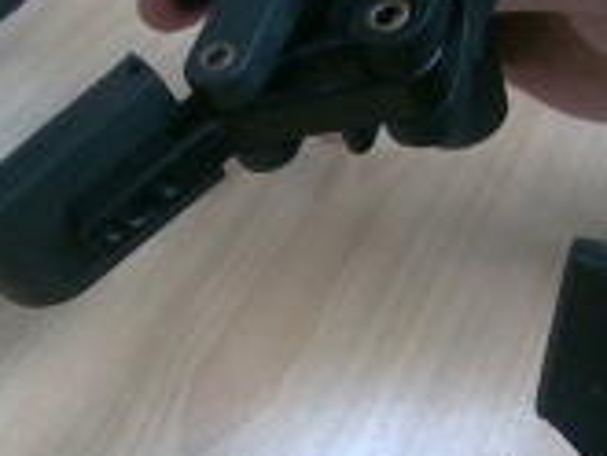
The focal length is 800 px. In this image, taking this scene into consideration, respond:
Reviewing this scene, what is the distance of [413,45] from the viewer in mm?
101

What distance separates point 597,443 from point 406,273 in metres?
0.18

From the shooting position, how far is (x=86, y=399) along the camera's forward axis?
0.671 feet

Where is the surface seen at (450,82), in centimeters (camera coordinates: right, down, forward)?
(1.8, -1.8, 10.7)

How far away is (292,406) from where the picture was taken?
23.0 cm

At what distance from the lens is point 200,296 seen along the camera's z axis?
0.24m

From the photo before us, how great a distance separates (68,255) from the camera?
0.11 m

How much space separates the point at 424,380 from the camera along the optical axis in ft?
0.84

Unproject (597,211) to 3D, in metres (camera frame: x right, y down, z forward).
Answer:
(0.108, -0.006, 0.334)

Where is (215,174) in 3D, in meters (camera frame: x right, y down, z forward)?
(-0.013, -0.008, 0.116)

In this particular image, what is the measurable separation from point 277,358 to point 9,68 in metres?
0.13

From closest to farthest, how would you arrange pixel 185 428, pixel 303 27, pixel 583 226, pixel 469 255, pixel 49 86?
1. pixel 303 27
2. pixel 185 428
3. pixel 49 86
4. pixel 469 255
5. pixel 583 226

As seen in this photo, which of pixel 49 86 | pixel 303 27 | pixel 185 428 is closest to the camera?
pixel 303 27

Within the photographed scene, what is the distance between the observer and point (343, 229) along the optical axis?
0.907ft

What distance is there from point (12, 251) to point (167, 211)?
0.076ft

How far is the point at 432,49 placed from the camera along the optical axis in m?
0.10

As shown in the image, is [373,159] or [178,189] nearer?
[178,189]

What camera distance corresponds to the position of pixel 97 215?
0.11 metres

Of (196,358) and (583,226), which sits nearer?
(196,358)

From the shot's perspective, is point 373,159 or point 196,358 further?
point 373,159

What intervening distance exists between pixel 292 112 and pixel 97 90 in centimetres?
2.7

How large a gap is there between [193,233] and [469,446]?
10.3cm
